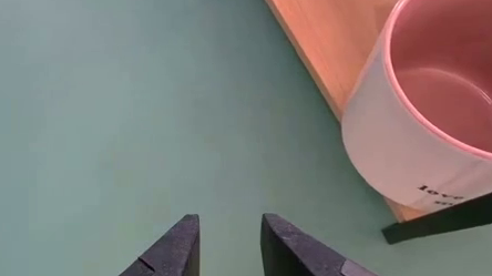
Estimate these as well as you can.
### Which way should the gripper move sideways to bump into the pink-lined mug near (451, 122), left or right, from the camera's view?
Right.

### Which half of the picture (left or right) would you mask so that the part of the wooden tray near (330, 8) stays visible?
Left.

